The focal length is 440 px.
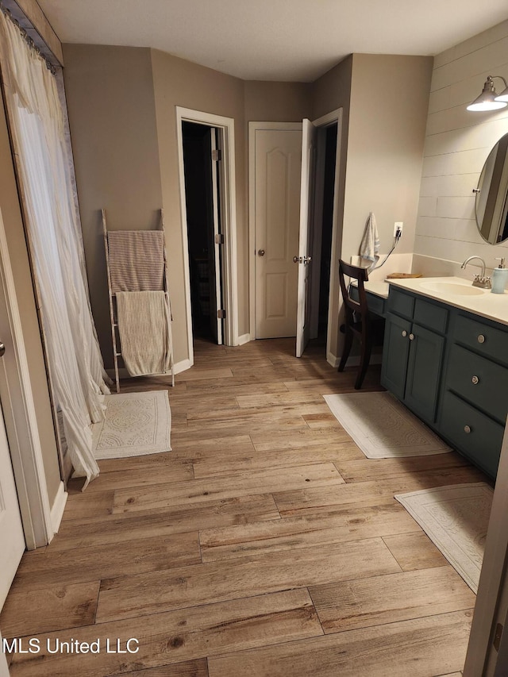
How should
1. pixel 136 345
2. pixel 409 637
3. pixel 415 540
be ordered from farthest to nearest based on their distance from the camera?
pixel 136 345, pixel 415 540, pixel 409 637

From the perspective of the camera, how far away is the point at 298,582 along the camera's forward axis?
69.2 inches

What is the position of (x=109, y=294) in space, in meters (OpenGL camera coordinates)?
(-1.15, 0.35, -3.51)

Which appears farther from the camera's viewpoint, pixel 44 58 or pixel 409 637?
pixel 44 58

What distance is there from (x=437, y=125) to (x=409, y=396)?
2.08 metres

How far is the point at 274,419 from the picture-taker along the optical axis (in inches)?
121

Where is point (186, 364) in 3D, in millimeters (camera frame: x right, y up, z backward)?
(-616, -238, -3996)

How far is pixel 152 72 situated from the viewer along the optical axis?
10.6 feet

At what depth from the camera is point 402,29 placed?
2830 mm

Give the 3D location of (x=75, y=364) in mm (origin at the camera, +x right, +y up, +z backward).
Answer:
(-1082, -159, -2672)

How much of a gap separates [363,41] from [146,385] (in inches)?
119

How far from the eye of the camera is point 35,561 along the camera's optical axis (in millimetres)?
1864

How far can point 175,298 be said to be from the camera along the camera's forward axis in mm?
3783

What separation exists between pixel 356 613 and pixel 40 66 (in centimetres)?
303

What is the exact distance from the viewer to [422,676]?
1420mm

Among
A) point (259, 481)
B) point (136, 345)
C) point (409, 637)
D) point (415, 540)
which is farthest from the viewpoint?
point (136, 345)

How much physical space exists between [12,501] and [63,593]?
0.41 meters

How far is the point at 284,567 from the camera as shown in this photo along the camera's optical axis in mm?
1832

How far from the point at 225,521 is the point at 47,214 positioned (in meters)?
1.86

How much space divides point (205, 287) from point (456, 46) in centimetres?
341

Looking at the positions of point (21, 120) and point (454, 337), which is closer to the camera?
point (21, 120)

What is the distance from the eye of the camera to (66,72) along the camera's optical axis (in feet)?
10.3

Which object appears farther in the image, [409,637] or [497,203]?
[497,203]
